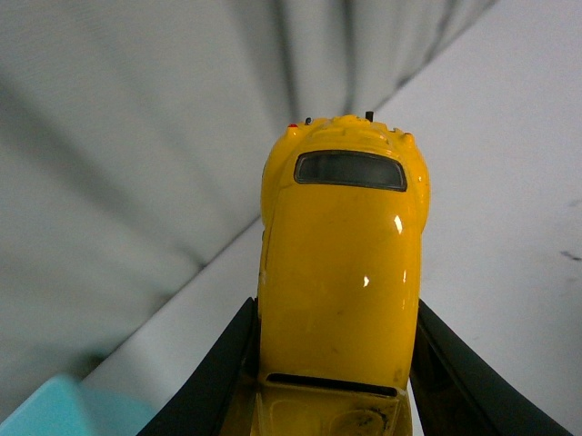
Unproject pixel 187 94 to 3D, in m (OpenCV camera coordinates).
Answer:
(-0.060, -0.076, 0.212)

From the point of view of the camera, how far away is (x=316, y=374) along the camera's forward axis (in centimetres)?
7.6

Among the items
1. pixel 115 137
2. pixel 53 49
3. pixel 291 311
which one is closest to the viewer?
pixel 291 311

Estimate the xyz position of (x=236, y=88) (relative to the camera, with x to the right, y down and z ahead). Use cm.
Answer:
(-3.5, -8.9, 23.8)

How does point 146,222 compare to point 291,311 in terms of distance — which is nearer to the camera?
point 291,311

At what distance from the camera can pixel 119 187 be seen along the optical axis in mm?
227

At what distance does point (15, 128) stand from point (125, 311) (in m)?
0.207

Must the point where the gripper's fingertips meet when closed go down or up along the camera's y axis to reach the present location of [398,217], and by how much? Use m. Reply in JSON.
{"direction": "up", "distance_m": 0.023}

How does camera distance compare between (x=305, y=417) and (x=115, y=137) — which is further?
(x=115, y=137)

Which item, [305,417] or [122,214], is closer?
[305,417]

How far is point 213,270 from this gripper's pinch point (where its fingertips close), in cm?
27.8

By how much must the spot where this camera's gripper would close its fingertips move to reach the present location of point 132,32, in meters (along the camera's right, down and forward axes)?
(-0.082, -0.110, 0.065)

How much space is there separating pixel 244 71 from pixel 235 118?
3.4cm

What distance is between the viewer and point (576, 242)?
0.300 meters

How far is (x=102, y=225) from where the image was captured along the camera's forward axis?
245mm

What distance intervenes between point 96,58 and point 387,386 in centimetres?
17.8

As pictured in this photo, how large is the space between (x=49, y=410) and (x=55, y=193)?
0.142 meters

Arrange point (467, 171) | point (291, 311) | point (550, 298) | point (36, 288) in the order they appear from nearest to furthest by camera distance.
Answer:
point (291, 311) → point (36, 288) → point (550, 298) → point (467, 171)

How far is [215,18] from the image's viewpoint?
0.634 ft

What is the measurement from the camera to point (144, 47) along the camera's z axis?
176 mm

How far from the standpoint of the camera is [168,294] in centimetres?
36.1

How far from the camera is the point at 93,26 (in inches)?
6.07

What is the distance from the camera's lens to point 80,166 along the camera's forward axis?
0.202 meters

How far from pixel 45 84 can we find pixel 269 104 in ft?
0.493

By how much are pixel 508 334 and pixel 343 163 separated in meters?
0.272

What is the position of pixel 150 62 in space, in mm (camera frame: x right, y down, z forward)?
(-71, -82, 183)

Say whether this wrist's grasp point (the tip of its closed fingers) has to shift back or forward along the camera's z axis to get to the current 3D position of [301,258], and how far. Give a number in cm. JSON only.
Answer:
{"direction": "back", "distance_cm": 2.4}
